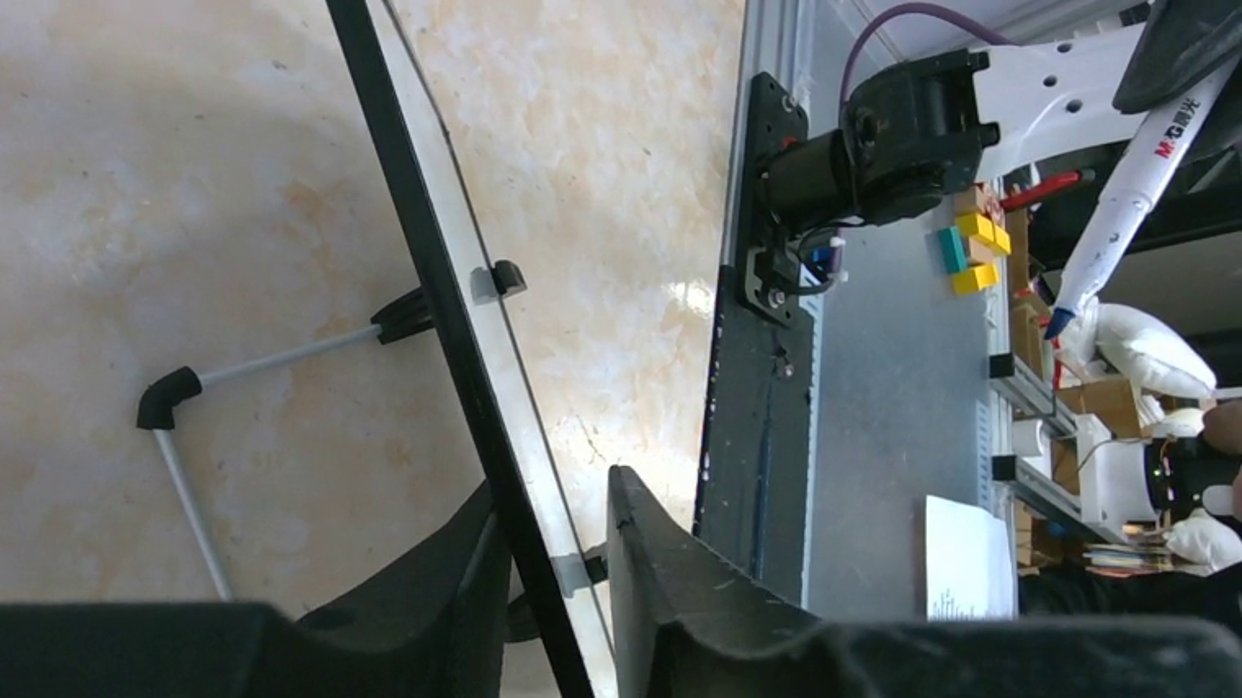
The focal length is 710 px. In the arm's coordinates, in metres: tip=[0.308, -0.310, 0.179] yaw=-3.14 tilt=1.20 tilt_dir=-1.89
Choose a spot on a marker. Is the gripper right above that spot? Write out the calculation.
Marker: pixel (1172, 123)
Where the gripper would land: (293, 512)
Gap right in the image ≈ 0.091 m
Gap up in the image ≈ 0.076 m
Image right, in the arm's axes = (cos(yaw), sin(yaw)) = (cos(-3.14), sin(-3.14)) = (-1.000, -0.002)
Image up, in the arm's axes = (-sin(yaw), cos(yaw)) = (0.002, -1.000)
Move = gap right × image right + gap up × image up = 0.091 × (-1.000, -0.002) + 0.076 × (0.002, -1.000) = (-0.091, -0.076) m
Target = tip + move = (0.308, -0.310) + (-0.091, -0.076) = (0.217, -0.386) m
Length of the move = √((-0.091)² + (-0.076)²) = 0.119 m
Lined up (within 0.02 m)? 0.119 ≥ 0.02, so no
